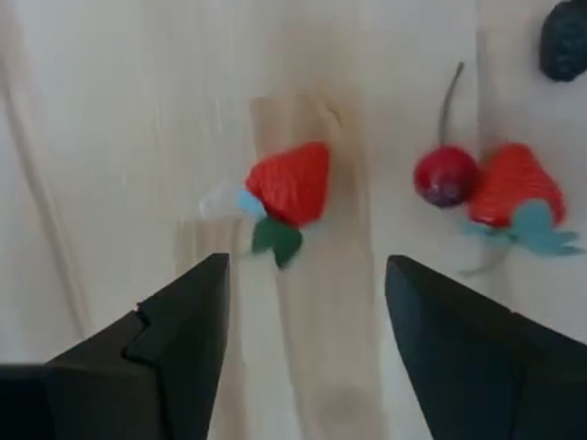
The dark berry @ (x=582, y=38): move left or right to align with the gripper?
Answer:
Left.
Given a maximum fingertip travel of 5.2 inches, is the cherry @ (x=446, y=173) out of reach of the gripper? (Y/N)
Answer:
N.
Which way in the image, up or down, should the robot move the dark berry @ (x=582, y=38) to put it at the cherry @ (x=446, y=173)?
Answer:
Down.
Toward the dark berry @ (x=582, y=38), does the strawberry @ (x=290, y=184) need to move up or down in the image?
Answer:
Up.
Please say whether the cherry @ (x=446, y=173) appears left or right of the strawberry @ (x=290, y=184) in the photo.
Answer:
Right.
